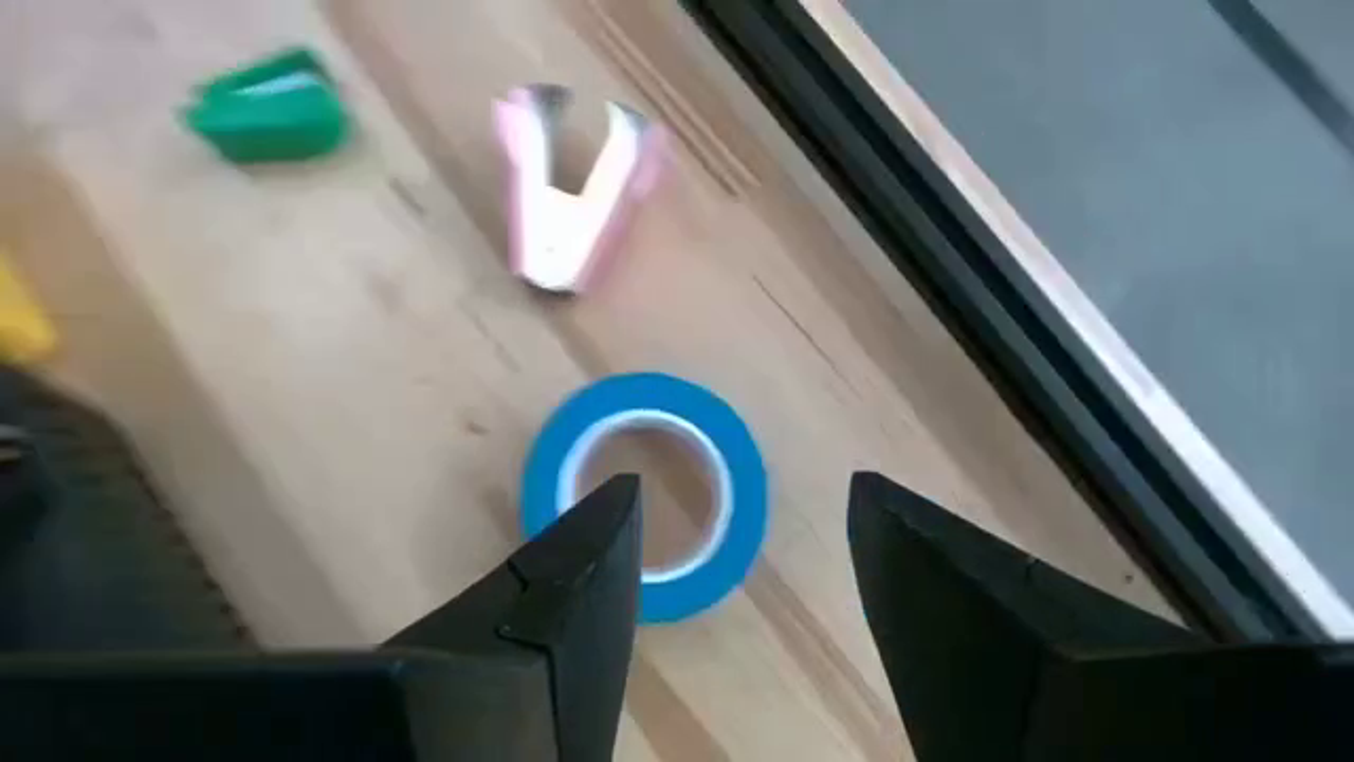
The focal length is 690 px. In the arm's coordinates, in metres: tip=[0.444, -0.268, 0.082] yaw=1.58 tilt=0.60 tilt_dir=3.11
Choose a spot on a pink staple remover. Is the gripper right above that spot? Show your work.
Pink staple remover: pixel (565, 225)
Spot straight below the gripper: (725, 517)
Error right in the picture ≈ -0.042 m
Error up in the picture ≈ 0.078 m
Picture right, in the arm's axes = (cos(yaw), sin(yaw)) = (cos(1.58), sin(1.58)) = (-0.009, 1.000)
Picture up, in the arm's axes = (-sin(yaw), cos(yaw)) = (-1.000, -0.009)
Move = error right × picture right + error up × picture up = -0.042 × (-0.009, 1.000) + 0.078 × (-1.000, -0.009) = (-0.078, -0.043) m
New position = tip + move = (0.444, -0.268) + (-0.078, -0.043) = (0.366, -0.311) m
Distance to move = √((-0.078)² + (-0.043)²) = 0.089 m
Lined up (within 0.02 m)? 0.089 ≥ 0.02, so no
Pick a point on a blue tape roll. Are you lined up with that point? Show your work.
Blue tape roll: pixel (642, 401)
Spot straight below the gripper: (725, 517)
Error right in the picture ≈ -0.020 m
Error up in the picture ≈ 0.028 m
Picture right, in the arm's axes = (cos(yaw), sin(yaw)) = (cos(1.58), sin(1.58)) = (-0.009, 1.000)
Picture up, in the arm's axes = (-sin(yaw), cos(yaw)) = (-1.000, -0.009)
Move = error right × picture right + error up × picture up = -0.020 × (-0.009, 1.000) + 0.028 × (-1.000, -0.009) = (-0.028, -0.020) m
New position = tip + move = (0.444, -0.268) + (-0.028, -0.020) = (0.416, -0.288) m
Distance to move = √((-0.028)² + (-0.020)²) = 0.034 m
Lined up (within 0.02 m)? 0.034 ≥ 0.02, so no
